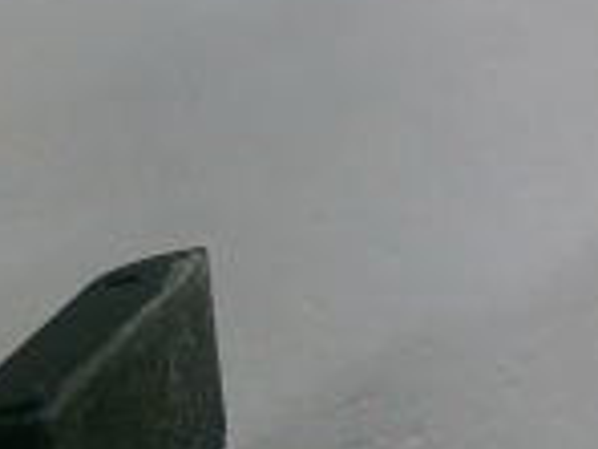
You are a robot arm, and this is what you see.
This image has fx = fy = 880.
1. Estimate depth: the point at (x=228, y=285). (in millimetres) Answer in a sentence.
The depth of the point at (x=228, y=285) is 145 mm.
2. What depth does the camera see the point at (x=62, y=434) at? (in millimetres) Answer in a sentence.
Along the camera's viewing axis, the point at (x=62, y=434) is 75 mm out.
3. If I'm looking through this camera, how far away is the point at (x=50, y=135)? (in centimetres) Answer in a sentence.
The estimated depth of the point at (x=50, y=135) from the camera is 15.9 cm.
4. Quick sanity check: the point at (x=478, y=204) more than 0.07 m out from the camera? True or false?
True
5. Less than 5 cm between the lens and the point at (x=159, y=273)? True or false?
False
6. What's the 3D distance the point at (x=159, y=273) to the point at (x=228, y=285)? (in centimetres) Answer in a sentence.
Measured in 3D, the distance from the point at (x=159, y=273) to the point at (x=228, y=285) is 4.4 cm.
